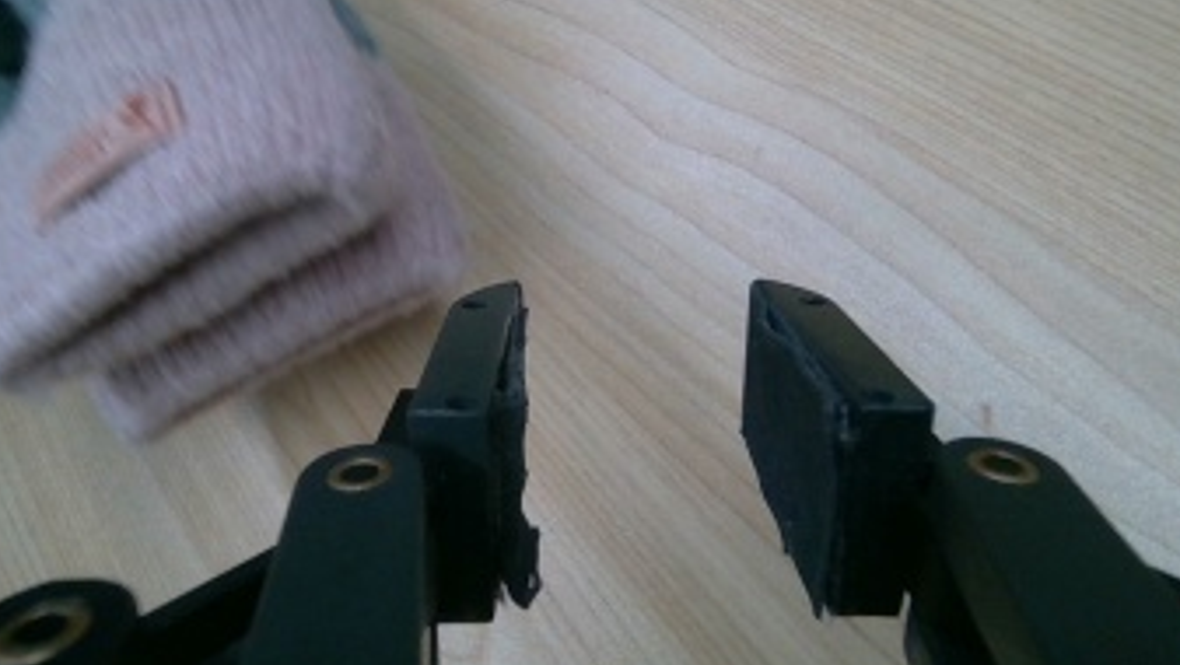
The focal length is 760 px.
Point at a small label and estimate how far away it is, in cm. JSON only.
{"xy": [138, 124], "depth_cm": 12.2}
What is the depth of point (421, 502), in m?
0.065
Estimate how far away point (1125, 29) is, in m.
0.173
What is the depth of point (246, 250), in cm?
12.8
